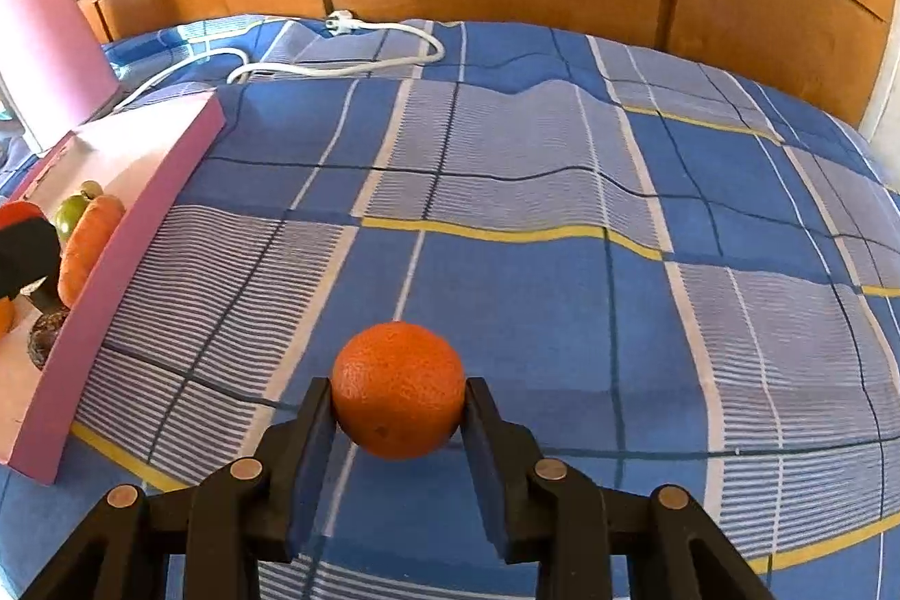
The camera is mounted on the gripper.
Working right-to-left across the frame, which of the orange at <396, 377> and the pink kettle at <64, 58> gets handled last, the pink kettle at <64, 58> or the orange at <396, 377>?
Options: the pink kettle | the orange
the pink kettle

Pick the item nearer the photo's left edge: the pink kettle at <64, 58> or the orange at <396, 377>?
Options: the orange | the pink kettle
the pink kettle

